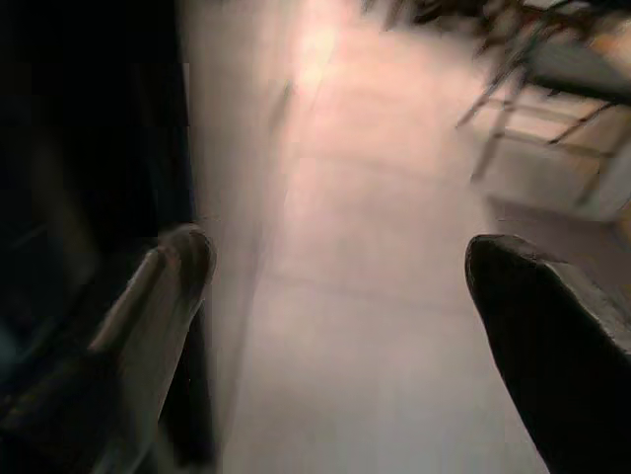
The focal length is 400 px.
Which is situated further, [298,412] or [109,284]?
[298,412]

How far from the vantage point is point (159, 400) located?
0.254 feet

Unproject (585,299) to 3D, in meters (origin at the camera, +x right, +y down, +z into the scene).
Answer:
(0.045, 0.011, 0.066)

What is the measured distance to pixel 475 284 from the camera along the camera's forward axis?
100mm

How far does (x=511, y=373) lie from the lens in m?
0.082

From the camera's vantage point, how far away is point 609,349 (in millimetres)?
60

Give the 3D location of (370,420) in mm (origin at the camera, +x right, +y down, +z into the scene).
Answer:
(118, 400, 851)

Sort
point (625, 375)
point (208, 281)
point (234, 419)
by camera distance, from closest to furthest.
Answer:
point (625, 375), point (208, 281), point (234, 419)

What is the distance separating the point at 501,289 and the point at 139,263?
0.075 metres

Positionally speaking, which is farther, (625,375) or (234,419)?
(234,419)

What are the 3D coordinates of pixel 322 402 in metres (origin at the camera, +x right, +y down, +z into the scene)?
(0.017, 0.368, 0.865)

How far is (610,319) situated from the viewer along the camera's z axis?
63mm

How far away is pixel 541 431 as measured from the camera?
73 mm

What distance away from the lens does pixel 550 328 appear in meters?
0.071

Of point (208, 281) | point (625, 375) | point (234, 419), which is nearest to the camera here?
point (625, 375)

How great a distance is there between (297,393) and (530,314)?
0.866m

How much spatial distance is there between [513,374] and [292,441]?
0.842 meters

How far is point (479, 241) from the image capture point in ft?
0.338

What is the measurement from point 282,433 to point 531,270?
859 mm

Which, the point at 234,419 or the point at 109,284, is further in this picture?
the point at 234,419

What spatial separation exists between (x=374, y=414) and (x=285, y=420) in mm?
191

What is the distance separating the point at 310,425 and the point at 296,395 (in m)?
0.066

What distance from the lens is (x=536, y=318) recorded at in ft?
0.246
